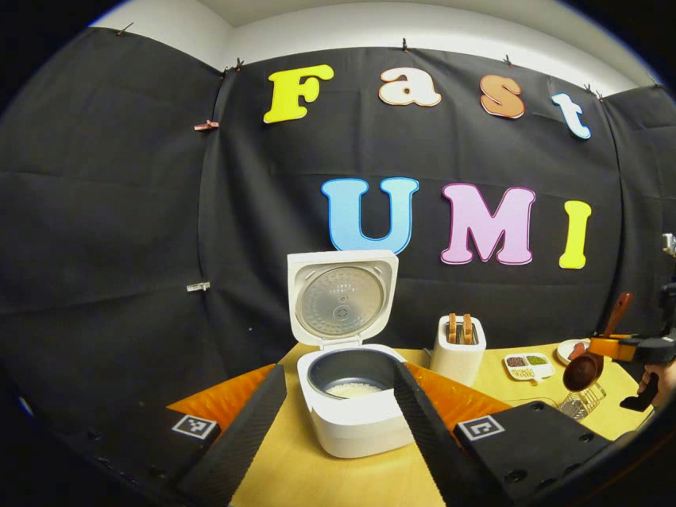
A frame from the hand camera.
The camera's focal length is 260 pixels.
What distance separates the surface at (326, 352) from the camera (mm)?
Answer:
about 554 millimetres
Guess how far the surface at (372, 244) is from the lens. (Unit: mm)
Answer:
about 866 millimetres
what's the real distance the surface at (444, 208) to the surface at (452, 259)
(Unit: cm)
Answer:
about 20.1 centimetres
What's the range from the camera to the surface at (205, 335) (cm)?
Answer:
about 90.7 centimetres
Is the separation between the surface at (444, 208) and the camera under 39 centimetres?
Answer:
nope
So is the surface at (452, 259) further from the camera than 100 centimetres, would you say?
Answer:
nope
